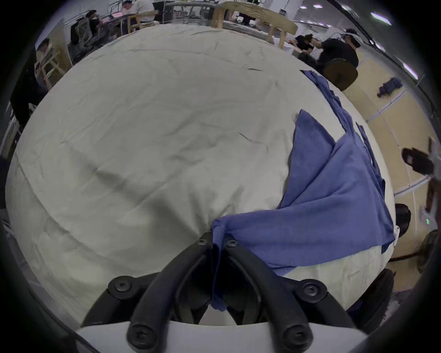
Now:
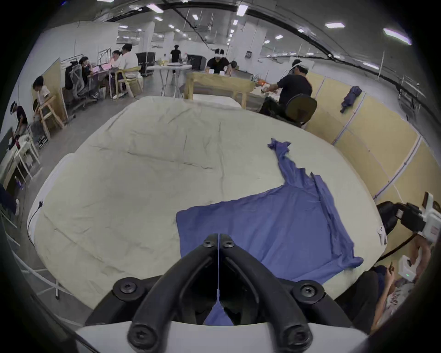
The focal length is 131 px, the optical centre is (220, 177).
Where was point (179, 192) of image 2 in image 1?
[206, 79]
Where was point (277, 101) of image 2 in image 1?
[315, 58]
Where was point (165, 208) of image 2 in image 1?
[174, 95]
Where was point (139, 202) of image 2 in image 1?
[125, 90]
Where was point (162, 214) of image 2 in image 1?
[165, 103]
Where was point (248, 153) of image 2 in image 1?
[300, 78]
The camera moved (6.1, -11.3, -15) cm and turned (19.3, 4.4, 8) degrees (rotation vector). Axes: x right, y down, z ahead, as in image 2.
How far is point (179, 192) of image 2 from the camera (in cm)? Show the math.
In image 1: (206, 79)
Lens distortion: too large to triangulate
Estimated depth ≈ 32.6 cm
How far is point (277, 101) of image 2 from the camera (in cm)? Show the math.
In image 1: (315, 58)
Lens distortion: too large to triangulate
Estimated depth ≈ 140.7 cm
